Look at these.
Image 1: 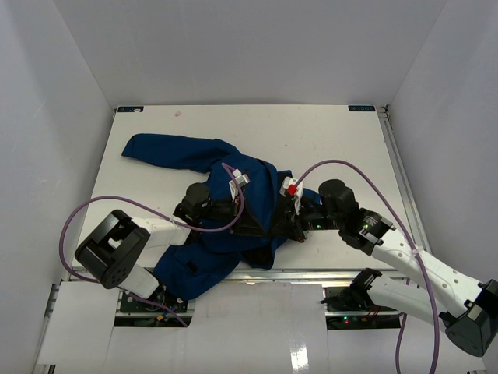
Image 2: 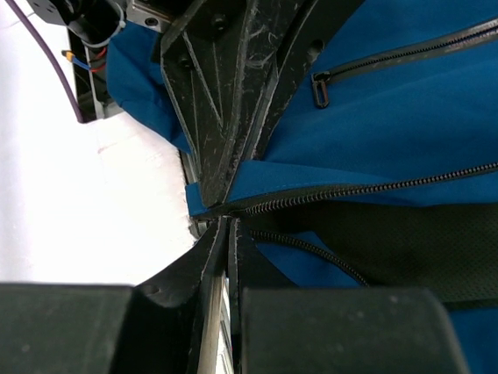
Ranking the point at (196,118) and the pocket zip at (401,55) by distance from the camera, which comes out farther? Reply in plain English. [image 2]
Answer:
Of the point at (196,118) and the pocket zip at (401,55), the more remote from the camera is the pocket zip at (401,55).
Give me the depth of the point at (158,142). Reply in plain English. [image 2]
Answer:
The distance from the camera to the point at (158,142) is 39.0 centimeters.
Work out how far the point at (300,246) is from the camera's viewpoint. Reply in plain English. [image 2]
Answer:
The distance between the camera and the point at (300,246) comes out to 22.7 centimeters.
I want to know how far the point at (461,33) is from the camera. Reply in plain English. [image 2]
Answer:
Seen from the camera, the point at (461,33) lies at a depth of 21.6 centimeters.
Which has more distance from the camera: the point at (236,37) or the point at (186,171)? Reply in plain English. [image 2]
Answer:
Comparing the point at (236,37) and the point at (186,171), the more distant object is the point at (186,171).
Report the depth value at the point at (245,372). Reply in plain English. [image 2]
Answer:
The z-distance from the camera to the point at (245,372) is 3.0 centimeters.
